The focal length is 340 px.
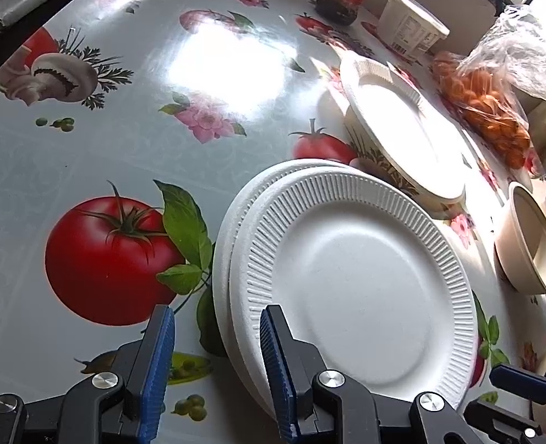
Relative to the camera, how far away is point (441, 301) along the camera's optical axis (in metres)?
0.208

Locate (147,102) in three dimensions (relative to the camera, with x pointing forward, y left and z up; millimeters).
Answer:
(205, 81, 81)

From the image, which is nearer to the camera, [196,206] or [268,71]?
[196,206]

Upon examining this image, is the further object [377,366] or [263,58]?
[263,58]

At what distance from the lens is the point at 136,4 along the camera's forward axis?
10.37 inches

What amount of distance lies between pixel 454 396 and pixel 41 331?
0.224m

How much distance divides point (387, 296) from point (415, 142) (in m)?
0.194

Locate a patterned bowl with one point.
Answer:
(524,245)

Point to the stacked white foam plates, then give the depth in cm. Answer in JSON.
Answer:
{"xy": [348, 283], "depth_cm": 19.1}

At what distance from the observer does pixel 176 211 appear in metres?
0.174

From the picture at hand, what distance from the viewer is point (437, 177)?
309 mm

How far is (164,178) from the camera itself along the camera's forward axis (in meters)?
0.182

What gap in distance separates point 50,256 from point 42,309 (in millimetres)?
26

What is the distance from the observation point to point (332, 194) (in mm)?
204

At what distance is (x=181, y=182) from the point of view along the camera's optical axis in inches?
7.26

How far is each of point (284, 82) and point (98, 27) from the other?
0.169 m

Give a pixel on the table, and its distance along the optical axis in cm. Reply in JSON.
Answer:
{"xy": [7, 201], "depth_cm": 13.4}

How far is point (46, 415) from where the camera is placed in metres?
0.058

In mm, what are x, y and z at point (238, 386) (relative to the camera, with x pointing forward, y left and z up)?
(143, 14, -76)

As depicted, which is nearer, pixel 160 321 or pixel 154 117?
pixel 160 321
